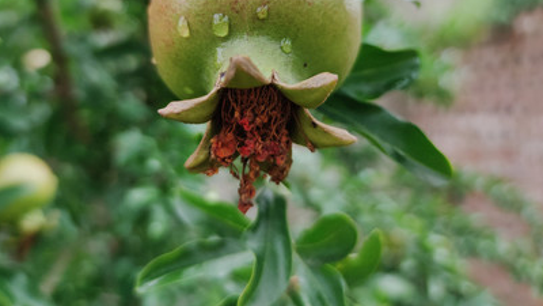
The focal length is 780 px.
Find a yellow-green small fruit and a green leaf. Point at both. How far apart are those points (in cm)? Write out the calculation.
Yellow-green small fruit: pixel (18, 177), depth ≈ 36.2 cm
Green leaf: pixel (390, 136), depth ≈ 21.3 cm
Offset across the image ≈ 14.9 cm
Depth offset = 36.2 - 21.3 = 14.9 cm
Straight-line distance = √(offset across the image² + depth offset²) = √(14.9² + 14.9²) = 21.1 cm
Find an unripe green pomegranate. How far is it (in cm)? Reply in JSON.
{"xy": [255, 44], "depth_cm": 18.3}
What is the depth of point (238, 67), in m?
0.165
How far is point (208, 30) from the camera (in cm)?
18.4
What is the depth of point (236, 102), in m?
0.187
